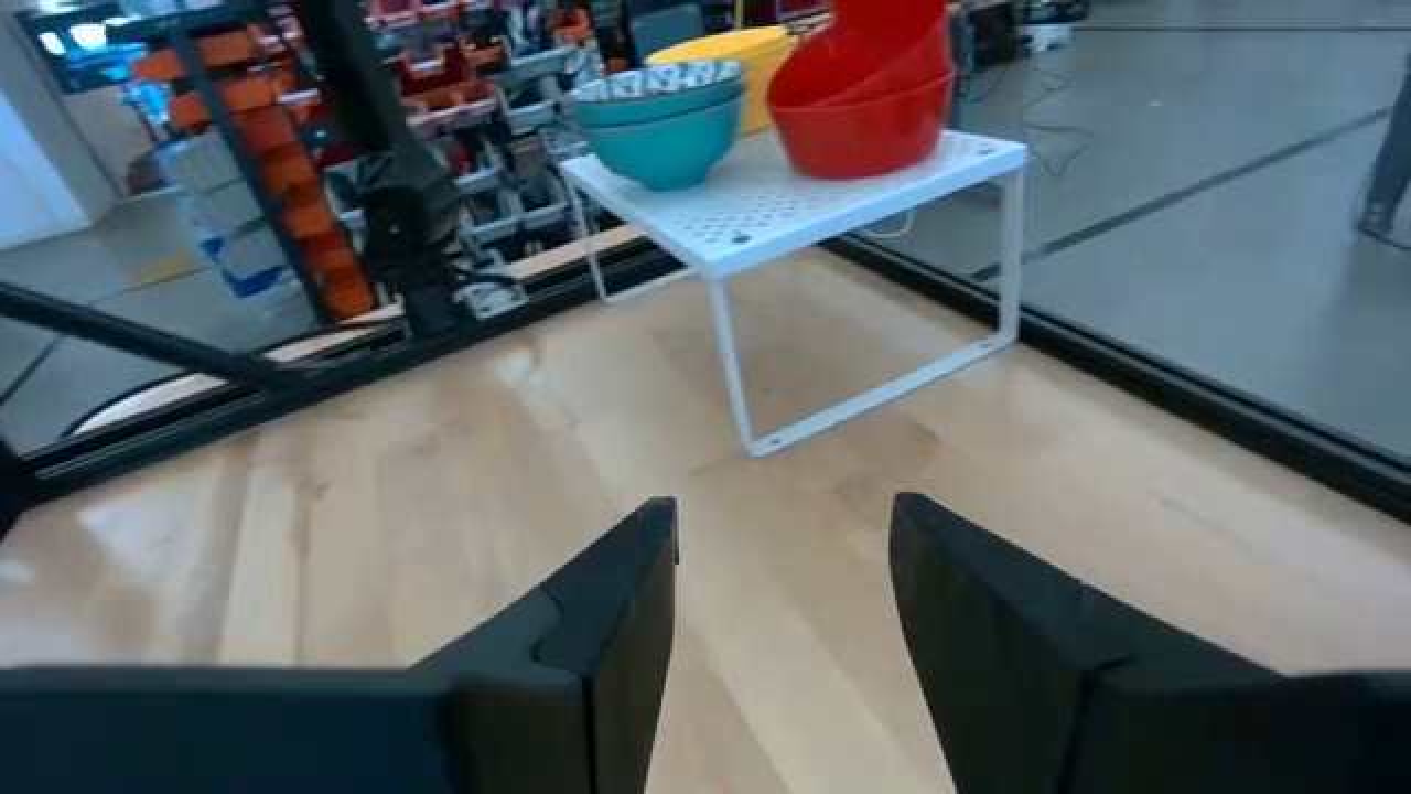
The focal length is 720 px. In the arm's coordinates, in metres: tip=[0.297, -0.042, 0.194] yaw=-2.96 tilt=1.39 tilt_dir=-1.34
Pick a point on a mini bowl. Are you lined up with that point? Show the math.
Mini bowl: pixel (664, 153)
Spot straight below the gripper: below the picture
Gap right in the picture ≈ -0.047 m
Gap up in the picture ≈ 0.383 m
Picture right, in the arm's axes = (cos(yaw), sin(yaw)) = (cos(-2.96), sin(-2.96)) = (-0.984, -0.181)
Picture up, in the arm's axes = (-sin(yaw), cos(yaw)) = (0.181, -0.984)
Move = gap right × picture right + gap up × picture up = -0.047 × (-0.984, -0.181) + 0.383 × (0.181, -0.984) = (0.116, -0.368) m
New position = tip + move = (0.297, -0.042) + (0.116, -0.368) = (0.413, -0.410) m
Length of the move = √(0.116² + (-0.368)²) = 0.386 m
Lined up (within 0.02 m)? 0.386 ≥ 0.02, so no
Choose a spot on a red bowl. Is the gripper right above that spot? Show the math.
Red bowl: pixel (865, 140)
Spot straight below the gripper: below the picture
Gap right in the picture ≈ 0.074 m
Gap up in the picture ≈ 0.352 m
Picture right, in the arm's axes = (cos(yaw), sin(yaw)) = (cos(-2.96), sin(-2.96)) = (-0.984, -0.181)
Picture up, in the arm's axes = (-sin(yaw), cos(yaw)) = (0.181, -0.984)
Move = gap right × picture right + gap up × picture up = 0.074 × (-0.984, -0.181) + 0.352 × (0.181, -0.984) = (-0.009, -0.360) m
New position = tip + move = (0.297, -0.042) + (-0.009, -0.360) = (0.288, -0.402) m
Length of the move = √((-0.009)² + (-0.360)²) = 0.360 m
Lined up (within 0.02 m)? 0.360 ≥ 0.02, so no
